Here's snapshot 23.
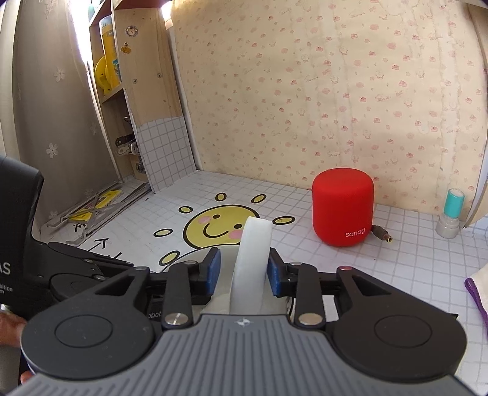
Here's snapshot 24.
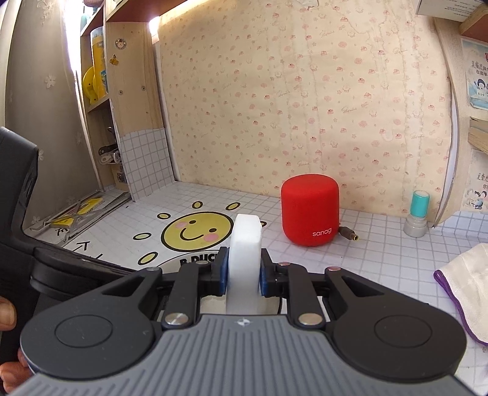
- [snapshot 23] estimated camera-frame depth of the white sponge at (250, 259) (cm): 10.9
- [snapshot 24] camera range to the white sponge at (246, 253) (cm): 10.7
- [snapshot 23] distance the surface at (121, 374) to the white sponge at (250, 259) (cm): 8.3
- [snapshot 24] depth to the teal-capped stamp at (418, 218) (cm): 25.7
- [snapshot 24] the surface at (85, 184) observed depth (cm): 58.6
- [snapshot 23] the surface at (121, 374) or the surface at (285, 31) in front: surface at (121, 374)
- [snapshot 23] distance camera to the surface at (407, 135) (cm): 25.0
